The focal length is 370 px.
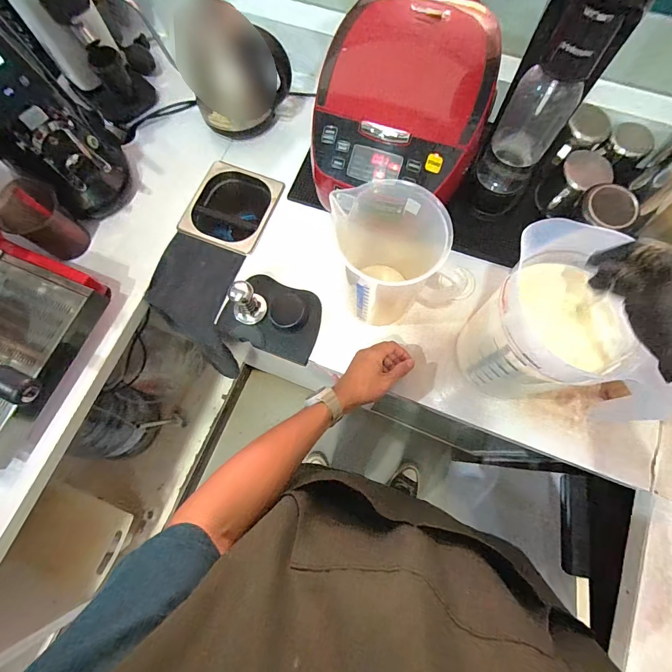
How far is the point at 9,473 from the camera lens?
614 mm

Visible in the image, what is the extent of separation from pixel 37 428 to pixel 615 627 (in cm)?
94.0

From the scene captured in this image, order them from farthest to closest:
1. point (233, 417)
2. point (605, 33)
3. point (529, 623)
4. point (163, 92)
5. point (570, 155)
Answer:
point (233, 417) > point (163, 92) > point (570, 155) > point (605, 33) > point (529, 623)

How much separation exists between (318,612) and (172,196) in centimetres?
79.7

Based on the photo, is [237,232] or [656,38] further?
[237,232]

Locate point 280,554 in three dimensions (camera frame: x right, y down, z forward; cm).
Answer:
(-4.6, 18.2, 31.1)

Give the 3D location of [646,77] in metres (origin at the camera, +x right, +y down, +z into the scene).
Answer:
(0.534, -0.444, 0.642)

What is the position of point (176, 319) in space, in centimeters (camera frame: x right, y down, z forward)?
(-30.2, -3.2, 70.9)

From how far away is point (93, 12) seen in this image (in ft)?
2.289

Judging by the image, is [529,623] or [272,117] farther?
[272,117]

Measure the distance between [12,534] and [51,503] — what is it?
59.6 centimetres

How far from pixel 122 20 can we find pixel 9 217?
1.841 feet

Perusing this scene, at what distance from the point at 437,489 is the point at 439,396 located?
927 mm

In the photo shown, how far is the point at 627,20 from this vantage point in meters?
0.408

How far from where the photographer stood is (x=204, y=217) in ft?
2.664

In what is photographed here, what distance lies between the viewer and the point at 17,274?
624 mm

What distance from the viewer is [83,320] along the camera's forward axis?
617 mm

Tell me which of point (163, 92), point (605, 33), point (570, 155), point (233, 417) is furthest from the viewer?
point (233, 417)

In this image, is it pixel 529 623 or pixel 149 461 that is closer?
pixel 529 623

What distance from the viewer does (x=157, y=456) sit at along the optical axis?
4.546ft

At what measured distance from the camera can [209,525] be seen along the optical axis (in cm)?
36.7

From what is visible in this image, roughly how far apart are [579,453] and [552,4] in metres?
0.616

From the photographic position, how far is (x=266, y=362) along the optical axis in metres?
1.468
